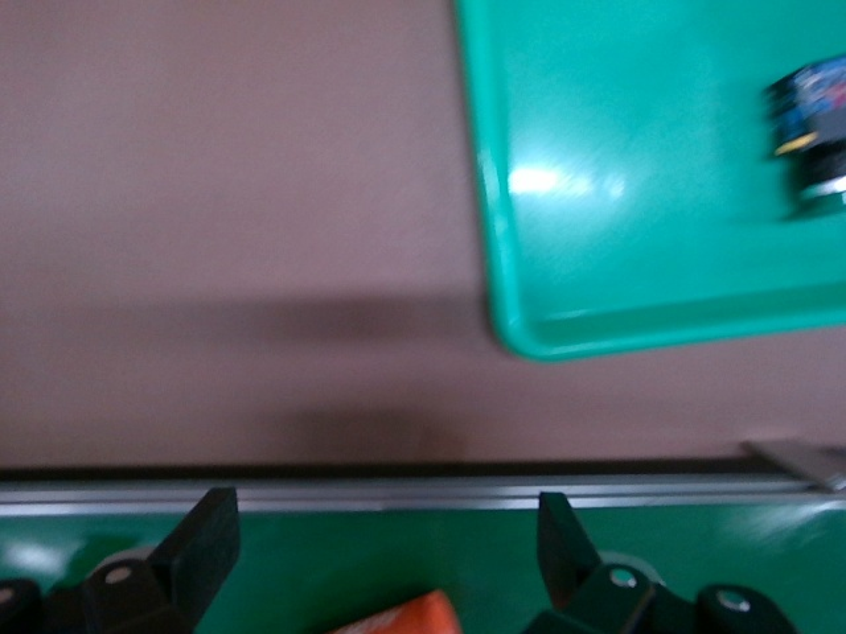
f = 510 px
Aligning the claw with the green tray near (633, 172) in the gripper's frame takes 13.1 cm right and 12.8 cm up.
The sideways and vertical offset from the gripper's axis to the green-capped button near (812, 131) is 21.1 cm right and 14.4 cm up.
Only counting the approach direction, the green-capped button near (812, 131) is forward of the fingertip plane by 11.2 cm.
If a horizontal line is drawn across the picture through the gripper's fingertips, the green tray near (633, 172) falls above it.
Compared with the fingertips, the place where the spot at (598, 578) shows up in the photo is lower.
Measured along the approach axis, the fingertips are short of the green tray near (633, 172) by 14.2 cm.
